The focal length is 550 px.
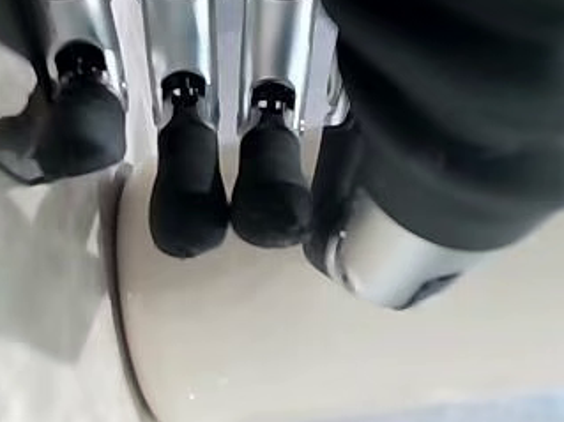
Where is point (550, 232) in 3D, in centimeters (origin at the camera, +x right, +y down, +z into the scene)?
(7.7, 0.6, 16.6)

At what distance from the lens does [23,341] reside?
0.102 metres

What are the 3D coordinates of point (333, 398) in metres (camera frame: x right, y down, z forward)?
(0.016, 0.058, 0.177)

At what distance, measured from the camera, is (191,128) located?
0.146m

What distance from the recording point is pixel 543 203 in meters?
0.077

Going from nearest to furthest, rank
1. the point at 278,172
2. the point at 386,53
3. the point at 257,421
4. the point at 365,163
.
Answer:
1. the point at 386,53
2. the point at 365,163
3. the point at 278,172
4. the point at 257,421

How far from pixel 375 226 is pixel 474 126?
39 mm

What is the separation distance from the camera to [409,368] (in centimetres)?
17.3

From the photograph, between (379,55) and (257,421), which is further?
(257,421)

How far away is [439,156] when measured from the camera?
76 mm

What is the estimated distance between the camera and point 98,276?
0.146 m

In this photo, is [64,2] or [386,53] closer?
[386,53]

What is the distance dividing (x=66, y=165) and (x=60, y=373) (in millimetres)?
45

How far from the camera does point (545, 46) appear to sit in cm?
5.7

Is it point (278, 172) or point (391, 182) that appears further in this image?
point (278, 172)

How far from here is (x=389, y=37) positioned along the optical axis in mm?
67

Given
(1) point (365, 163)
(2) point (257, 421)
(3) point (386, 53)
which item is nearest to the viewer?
(3) point (386, 53)

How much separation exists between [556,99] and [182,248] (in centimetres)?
9.1

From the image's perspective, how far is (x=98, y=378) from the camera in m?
0.140

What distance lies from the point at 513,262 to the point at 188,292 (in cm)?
9.5

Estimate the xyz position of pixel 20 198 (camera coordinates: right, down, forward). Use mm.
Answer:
(-52, -2, 105)

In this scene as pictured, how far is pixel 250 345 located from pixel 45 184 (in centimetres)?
8.1

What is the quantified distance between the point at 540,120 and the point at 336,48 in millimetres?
30
